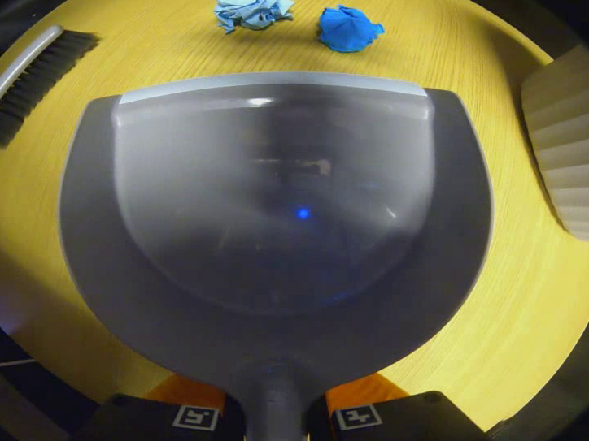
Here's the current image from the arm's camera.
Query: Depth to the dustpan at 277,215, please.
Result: 14.0 cm.
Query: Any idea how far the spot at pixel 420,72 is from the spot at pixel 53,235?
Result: 28.3 cm.
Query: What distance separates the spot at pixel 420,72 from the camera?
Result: 13.9 cm.
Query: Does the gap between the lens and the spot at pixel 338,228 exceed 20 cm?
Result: Nope.
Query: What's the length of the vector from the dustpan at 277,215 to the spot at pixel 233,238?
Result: 2.8 cm.
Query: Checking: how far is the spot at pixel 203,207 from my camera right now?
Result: 13.6 cm.
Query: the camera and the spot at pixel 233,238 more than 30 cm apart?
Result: Nope.
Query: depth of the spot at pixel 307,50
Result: 13.4 cm.
